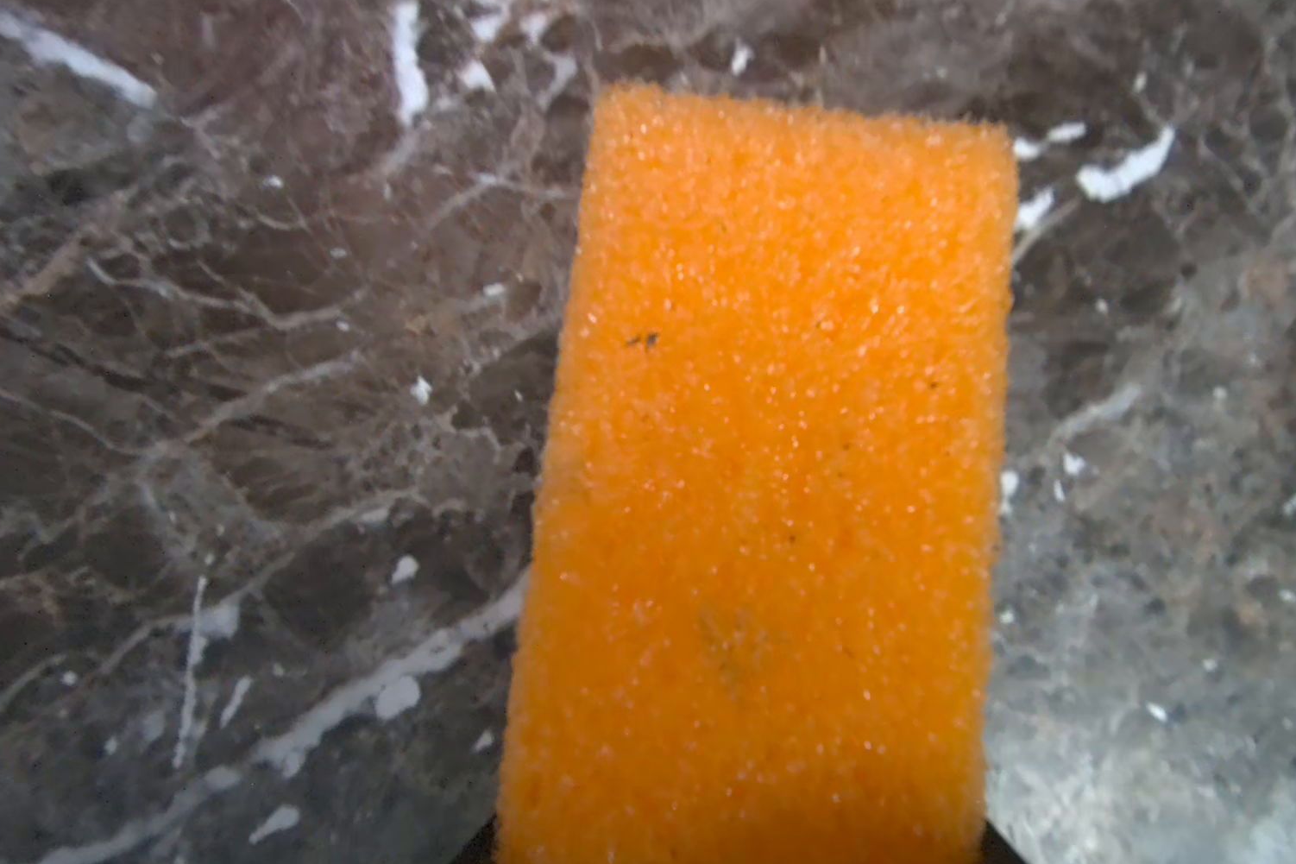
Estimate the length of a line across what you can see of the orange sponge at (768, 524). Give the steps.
Physical span ≈ 6.5 cm
Edge pixels: (538, 498), (993, 550)
Span in pixels = √((993 - 538)² + (550 - 498)²) = 458 px
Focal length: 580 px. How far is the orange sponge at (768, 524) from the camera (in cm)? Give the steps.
Distance from the camera = focal length · physical span / span in pixels = 580 · 6.5 / 458 = 8.2 cm
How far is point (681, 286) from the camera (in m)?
0.086
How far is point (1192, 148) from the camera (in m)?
0.113
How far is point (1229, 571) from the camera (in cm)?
10.3
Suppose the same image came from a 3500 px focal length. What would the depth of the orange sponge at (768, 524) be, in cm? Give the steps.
Distance from the camera = focal length · physical span / span in pixels = 3500 · 6.5 / 458 = 49.7 cm
